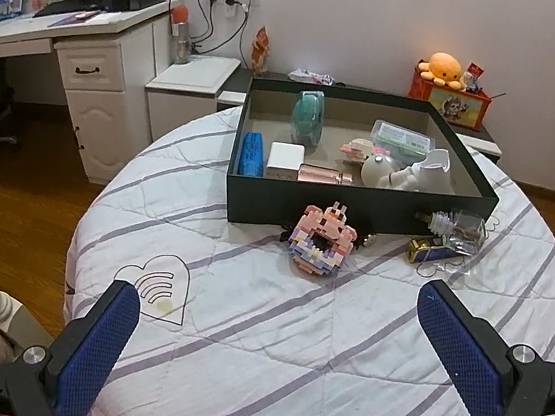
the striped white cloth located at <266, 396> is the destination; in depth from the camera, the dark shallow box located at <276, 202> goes closer
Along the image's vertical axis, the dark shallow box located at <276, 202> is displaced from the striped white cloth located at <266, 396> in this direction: up.
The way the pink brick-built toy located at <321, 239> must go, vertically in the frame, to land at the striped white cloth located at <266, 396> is down.
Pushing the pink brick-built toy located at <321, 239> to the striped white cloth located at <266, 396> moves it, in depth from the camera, closer
